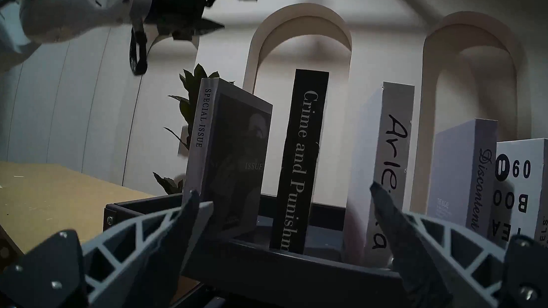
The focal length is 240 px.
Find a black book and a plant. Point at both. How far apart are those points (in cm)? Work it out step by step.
Black book: at (301, 148), depth: about 28.1 cm
Plant: at (191, 80), depth: about 158.8 cm
Offset across the image: about 81.1 cm
Depth offset = 158.8 - 28.1 = 130.7 cm
Total distance = sqrt(offset across the image^2 + depth offset^2) = sqrt(81.1^2 + 130.7^2) = 153.8 cm
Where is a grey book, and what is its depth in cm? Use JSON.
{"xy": [462, 165], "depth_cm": 29.4}
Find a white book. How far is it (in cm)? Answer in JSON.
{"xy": [381, 148], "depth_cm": 28.3}
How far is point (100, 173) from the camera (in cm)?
213.7
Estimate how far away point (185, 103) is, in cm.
163.4
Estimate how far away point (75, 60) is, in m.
1.967
